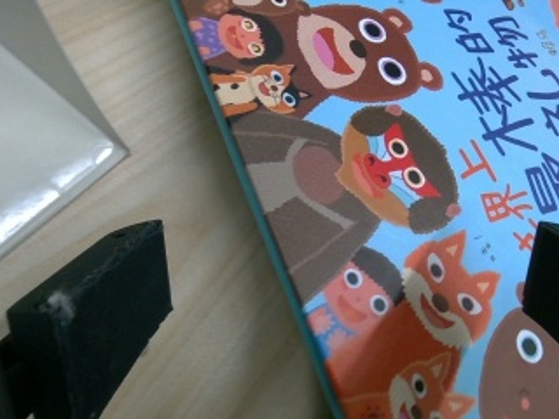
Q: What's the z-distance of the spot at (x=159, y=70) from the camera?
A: The camera is 0.146 metres from the spot at (x=159, y=70).
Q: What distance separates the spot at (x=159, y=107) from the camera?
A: Roughly 0.141 metres.
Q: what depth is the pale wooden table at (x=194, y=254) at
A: That's 0.126 metres.
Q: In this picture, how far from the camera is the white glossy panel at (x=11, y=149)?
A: Somewhere near 0.122 metres.
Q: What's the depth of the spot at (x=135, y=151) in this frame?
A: I'd say 0.133 metres.
